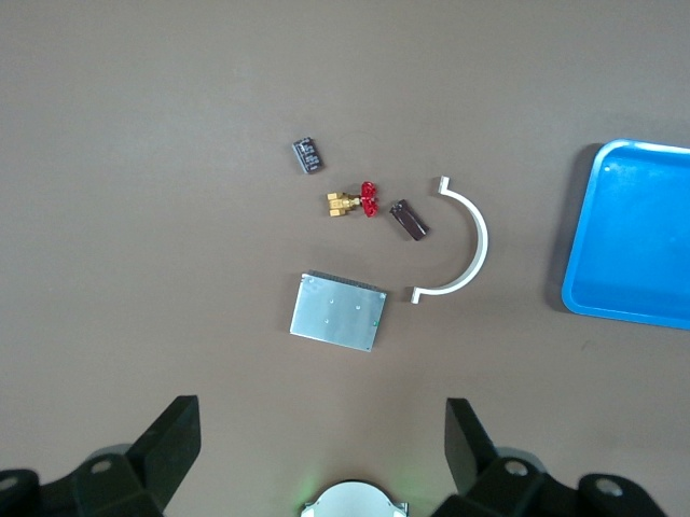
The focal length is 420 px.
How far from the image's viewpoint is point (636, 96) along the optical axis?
1.994 ft

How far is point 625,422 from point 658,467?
10.8cm

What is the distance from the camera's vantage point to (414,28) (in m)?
0.59

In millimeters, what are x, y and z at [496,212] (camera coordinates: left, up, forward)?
(-229, 78, 644)

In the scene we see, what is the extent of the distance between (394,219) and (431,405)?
325 millimetres

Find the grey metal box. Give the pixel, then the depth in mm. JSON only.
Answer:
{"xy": [340, 310], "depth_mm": 640}

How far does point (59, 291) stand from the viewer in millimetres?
683

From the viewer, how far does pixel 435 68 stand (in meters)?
0.60

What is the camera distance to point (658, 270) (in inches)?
25.84

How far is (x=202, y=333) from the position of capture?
0.69m

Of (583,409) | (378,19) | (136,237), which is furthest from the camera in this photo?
(583,409)

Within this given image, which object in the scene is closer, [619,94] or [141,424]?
[619,94]

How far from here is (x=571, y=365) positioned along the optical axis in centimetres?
69.2

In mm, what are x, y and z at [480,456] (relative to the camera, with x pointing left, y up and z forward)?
(-36, -53, 115)

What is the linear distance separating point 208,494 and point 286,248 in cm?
48.1

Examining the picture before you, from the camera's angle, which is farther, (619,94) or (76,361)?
(76,361)

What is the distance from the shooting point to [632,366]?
69.0cm

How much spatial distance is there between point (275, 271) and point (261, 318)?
8.2 centimetres
